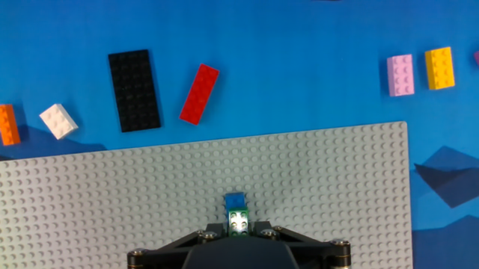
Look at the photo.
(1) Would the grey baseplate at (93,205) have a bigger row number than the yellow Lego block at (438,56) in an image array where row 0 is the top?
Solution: yes
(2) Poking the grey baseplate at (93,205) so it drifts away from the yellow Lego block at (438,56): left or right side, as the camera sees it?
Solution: right
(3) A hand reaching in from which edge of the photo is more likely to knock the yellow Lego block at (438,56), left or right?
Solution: right
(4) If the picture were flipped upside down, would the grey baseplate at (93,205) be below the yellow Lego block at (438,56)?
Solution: no
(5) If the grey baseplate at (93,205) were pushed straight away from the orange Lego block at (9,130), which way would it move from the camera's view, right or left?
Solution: right
